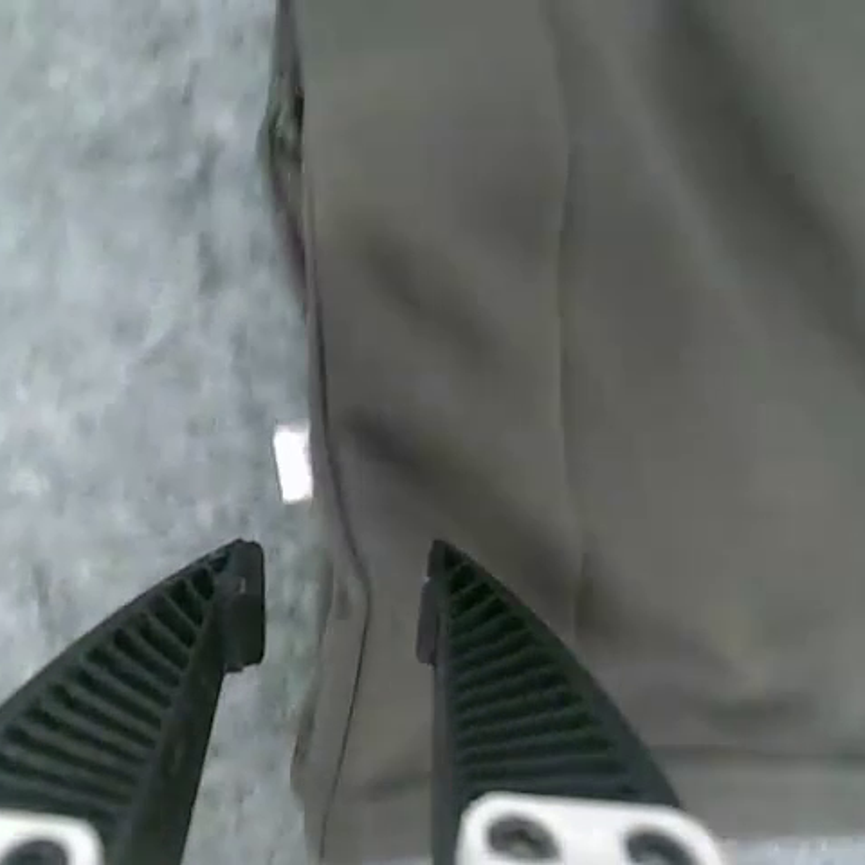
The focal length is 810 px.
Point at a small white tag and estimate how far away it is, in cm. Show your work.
Location: (291, 464)
Opposite edges: (289, 423), (295, 502)
Size in the image = sqrt((295 - 289)**2 + (502 - 423)**2) = 79 px
Actual size ~ 1.8 cm
Distance = focal length * actual size / size in the image = 810 * 1.8 / 79 = 18.5 cm
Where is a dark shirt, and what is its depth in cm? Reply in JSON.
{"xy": [595, 359], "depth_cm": 16.9}
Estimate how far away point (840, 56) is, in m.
0.159
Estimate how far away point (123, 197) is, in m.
0.166
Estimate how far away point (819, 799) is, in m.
0.179
